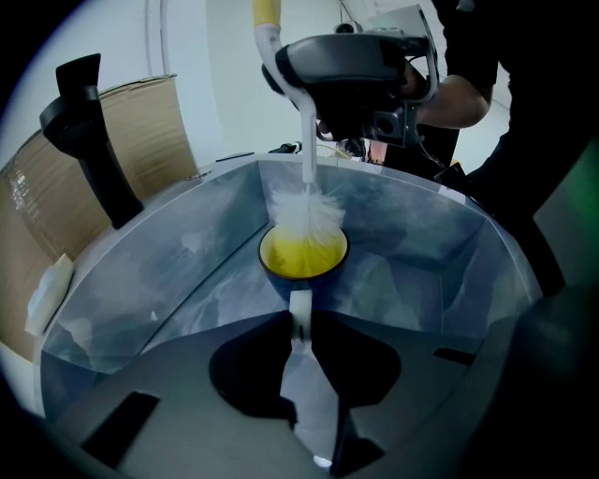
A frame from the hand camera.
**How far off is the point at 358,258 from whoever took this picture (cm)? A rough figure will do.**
21

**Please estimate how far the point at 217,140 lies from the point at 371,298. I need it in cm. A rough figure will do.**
67

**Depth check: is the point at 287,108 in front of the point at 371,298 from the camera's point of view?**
No.

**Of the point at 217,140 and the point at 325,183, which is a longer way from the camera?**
point at 217,140

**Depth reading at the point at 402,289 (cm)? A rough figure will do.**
17

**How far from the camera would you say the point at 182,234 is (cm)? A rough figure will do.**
15

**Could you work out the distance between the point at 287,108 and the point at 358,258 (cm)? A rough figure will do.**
97

